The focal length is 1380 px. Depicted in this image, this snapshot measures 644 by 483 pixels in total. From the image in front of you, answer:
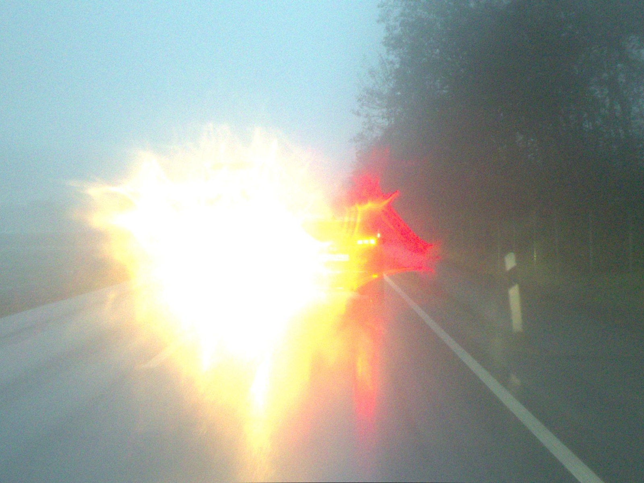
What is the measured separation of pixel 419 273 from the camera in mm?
22812

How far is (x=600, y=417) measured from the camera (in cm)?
1089

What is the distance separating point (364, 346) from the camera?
22.7 metres

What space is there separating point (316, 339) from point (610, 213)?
14923 mm

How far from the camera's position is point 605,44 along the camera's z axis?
103 ft

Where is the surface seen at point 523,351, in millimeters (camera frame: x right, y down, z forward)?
(2524, 1378, 17273)

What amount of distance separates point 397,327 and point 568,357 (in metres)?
6.02

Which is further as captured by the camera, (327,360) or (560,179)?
(560,179)

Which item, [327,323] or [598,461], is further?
[327,323]

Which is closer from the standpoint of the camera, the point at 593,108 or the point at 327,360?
the point at 327,360

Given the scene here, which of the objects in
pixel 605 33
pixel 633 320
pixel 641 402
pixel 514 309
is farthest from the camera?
pixel 605 33

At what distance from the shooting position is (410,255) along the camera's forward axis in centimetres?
2274

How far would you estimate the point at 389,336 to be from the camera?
74.9 feet

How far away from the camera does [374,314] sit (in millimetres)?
22774

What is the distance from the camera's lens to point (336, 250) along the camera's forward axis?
895 inches

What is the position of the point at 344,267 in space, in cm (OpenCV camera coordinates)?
(38, 42, 2271)

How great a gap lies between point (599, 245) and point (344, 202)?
1967 cm

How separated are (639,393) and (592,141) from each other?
29046 millimetres

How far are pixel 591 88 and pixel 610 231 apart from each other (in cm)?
514

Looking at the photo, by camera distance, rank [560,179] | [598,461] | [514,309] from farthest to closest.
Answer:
[560,179]
[514,309]
[598,461]

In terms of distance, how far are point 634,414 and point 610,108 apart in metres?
24.5

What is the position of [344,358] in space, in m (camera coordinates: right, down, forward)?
(0.37, 1.92, 22.74)

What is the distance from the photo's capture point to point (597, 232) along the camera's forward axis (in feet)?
138
